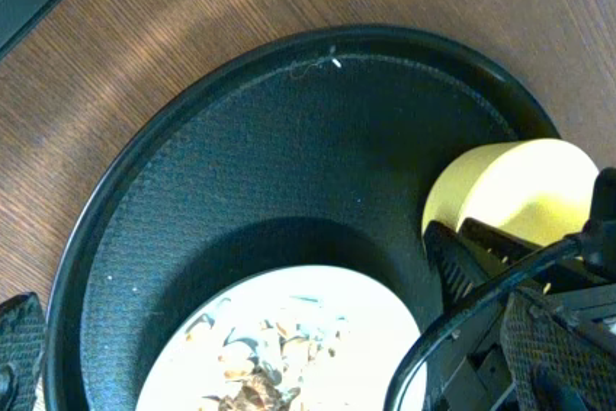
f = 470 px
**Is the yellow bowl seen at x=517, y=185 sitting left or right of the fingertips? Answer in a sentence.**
Aligning the TCP with the yellow bowl seen at x=517, y=185 requires a shift to the right.

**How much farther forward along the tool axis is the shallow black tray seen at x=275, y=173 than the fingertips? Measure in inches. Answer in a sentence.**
In the gripper's forward direction, the gap from the tips to the shallow black tray seen at x=275, y=173 measures 6.7 inches.

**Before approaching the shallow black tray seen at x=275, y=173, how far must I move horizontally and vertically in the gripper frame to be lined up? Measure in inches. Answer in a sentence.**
In the gripper's own frame, pointing the fingers straight at the shallow black tray seen at x=275, y=173 calls for a shift of 0.1 inches to the left and 2.4 inches down.

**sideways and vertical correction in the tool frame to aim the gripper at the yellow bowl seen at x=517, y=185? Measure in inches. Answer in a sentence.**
Aligning the claw with the yellow bowl seen at x=517, y=185 in gripper coordinates takes 5.9 inches to the right and 3.0 inches down.

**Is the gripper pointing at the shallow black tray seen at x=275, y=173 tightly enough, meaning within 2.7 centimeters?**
nope

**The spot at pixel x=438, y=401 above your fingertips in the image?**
Nope.

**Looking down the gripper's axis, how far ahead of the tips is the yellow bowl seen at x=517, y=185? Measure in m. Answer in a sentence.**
To be level with the yellow bowl seen at x=517, y=185, the gripper must still advance 0.185 meters.

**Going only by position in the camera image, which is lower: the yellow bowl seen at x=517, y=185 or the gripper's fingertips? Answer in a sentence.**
In the camera image, the gripper's fingertips appear lower than the yellow bowl seen at x=517, y=185.

